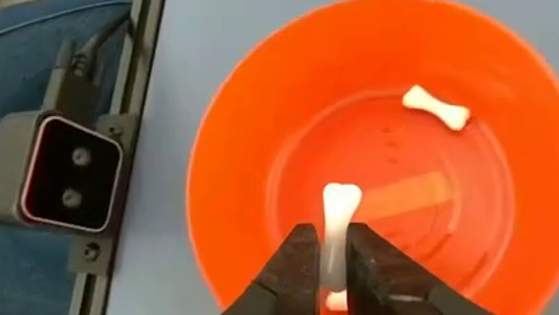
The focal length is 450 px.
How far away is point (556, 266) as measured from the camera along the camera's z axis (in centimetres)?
11.3

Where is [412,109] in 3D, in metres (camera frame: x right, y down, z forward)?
(0.052, -0.018, 0.177)

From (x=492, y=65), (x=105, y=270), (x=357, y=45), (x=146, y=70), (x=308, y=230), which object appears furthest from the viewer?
(x=146, y=70)

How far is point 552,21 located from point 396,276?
144 mm

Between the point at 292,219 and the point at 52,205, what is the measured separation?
9.6cm

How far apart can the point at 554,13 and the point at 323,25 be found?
9.0 cm

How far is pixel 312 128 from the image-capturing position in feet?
0.617

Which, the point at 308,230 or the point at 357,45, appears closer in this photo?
the point at 308,230

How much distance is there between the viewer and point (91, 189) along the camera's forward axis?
0.198 m

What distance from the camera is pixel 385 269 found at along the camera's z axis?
80mm

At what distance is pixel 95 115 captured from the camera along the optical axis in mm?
219

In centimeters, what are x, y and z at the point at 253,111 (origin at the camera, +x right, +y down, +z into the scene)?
(-1.0, -1.7, 17.1)

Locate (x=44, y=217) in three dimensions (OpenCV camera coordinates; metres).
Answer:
(-0.092, 0.024, 0.179)

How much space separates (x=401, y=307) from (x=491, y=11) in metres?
0.154

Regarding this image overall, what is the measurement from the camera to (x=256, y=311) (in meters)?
0.066

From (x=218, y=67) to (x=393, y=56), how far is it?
91 mm

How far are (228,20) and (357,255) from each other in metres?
0.170

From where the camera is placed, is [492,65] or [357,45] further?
[357,45]

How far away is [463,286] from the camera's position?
0.495 ft

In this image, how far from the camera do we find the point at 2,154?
0.594 ft

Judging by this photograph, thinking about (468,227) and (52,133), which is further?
(52,133)

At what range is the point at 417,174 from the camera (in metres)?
0.170

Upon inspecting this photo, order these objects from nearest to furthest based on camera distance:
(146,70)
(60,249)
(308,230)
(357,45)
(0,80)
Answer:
(308,230), (357,45), (146,70), (0,80), (60,249)
